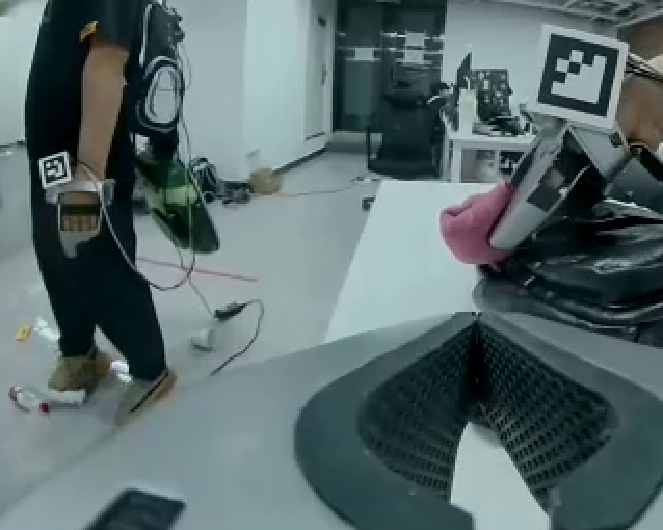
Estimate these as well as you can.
is the cloth at [474, 231] behind the backpack at [655, 277] depth-wise
True or false?
True

is the spot at [308, 304] behind the spot at [637, 77] depth-wise
True or false?
True

How far back from the lens is the spot at [447, 32]?
Roughly 354 cm

distance camera the spot at [370, 188]
Roughly 326 cm

From the viewpoint of this shot, is the spot at [476, 9] under 200 cm away? True or false?
False

